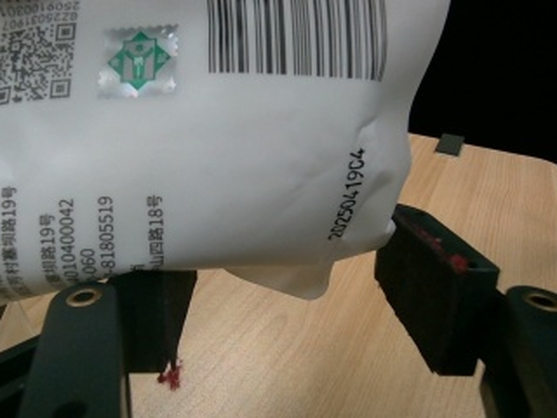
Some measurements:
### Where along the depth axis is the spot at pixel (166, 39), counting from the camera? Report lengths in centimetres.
Maybe 6.2 centimetres.

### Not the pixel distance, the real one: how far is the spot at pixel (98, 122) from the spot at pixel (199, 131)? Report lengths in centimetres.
Roughly 1.7 centimetres.

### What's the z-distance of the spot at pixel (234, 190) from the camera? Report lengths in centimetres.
Looks like 6.5 centimetres.

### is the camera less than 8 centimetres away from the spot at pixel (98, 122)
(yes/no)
Yes.

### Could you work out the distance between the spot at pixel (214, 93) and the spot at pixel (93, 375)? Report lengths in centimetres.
Just about 4.5 centimetres.

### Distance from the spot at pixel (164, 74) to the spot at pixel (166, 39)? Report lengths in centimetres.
Best guess: 0.6 centimetres.

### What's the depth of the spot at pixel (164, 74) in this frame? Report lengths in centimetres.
It's about 6.2 centimetres away.

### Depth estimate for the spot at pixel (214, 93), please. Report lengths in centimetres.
Looks like 6.3 centimetres.

